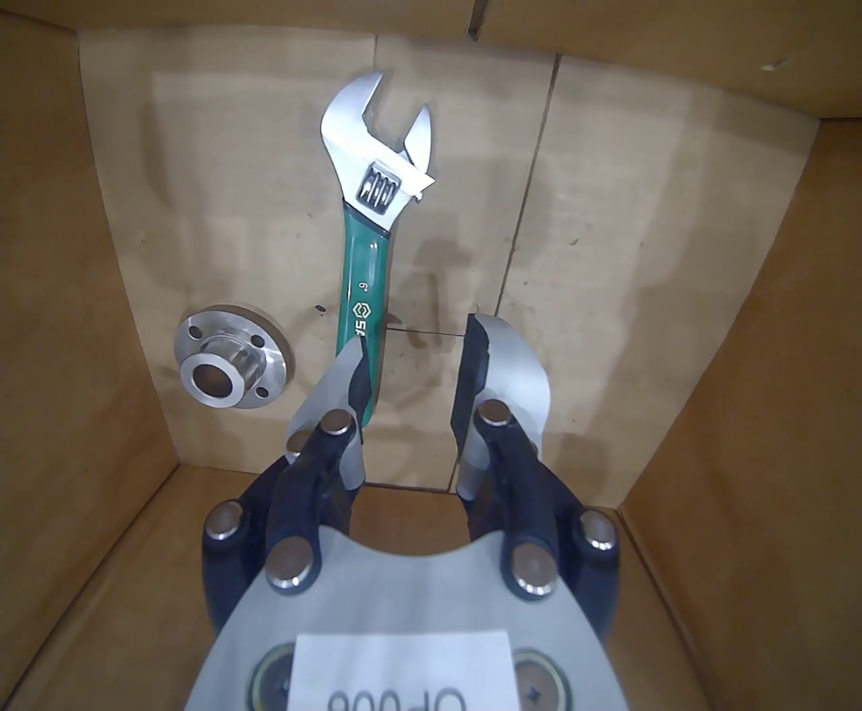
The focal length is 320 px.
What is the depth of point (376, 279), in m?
0.136
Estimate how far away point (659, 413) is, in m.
0.169
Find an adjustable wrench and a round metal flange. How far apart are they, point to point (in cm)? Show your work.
Adjustable wrench: at (367, 268), depth ≈ 13.3 cm
Round metal flange: at (231, 368), depth ≈ 14.3 cm
Offset across the image ≈ 7.5 cm
Depth offset = 14.3 - 13.3 = 1.0 cm
Total distance = sqrt(offset across the image^2 + depth offset^2) = sqrt(7.5^2 + 1.0^2) = 7.6 cm
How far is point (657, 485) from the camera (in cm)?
17.6
